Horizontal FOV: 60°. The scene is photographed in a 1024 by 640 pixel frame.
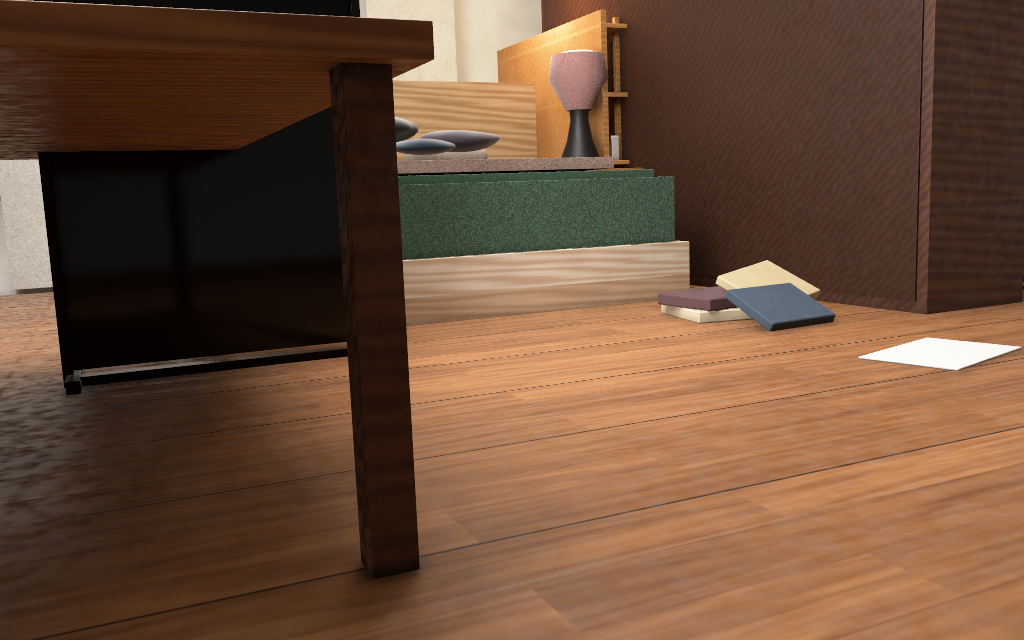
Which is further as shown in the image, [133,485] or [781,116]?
[781,116]

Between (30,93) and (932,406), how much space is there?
197.9cm

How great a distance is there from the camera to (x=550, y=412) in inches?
85.99

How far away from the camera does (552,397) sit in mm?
2344

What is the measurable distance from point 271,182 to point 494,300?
1.296 metres

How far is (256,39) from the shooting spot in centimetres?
106.8

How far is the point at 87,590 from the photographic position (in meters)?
1.260

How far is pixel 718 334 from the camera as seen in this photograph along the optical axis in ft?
10.651

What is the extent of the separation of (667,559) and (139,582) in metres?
0.772

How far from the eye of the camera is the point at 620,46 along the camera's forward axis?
17.549 feet

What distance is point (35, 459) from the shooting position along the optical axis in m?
1.942

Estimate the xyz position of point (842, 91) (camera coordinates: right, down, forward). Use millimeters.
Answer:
(1432, -990, 3806)

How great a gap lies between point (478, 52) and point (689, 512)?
6214 millimetres

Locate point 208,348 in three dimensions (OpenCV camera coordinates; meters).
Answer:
(-1.000, 0.094, 2.894)

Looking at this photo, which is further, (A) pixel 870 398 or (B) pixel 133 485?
(A) pixel 870 398

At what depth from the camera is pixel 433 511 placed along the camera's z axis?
152.5cm

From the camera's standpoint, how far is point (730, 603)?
1.146 m

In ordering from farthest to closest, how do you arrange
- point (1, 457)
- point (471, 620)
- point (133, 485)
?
point (1, 457)
point (133, 485)
point (471, 620)

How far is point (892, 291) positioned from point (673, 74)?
6.174 ft

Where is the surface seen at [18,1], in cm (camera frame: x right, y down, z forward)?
(-54.0, -34.8, 96.0)

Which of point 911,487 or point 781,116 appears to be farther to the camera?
point 781,116

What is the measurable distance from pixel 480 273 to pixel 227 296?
4.188 ft

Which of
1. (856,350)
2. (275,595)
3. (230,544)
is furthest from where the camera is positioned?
(856,350)
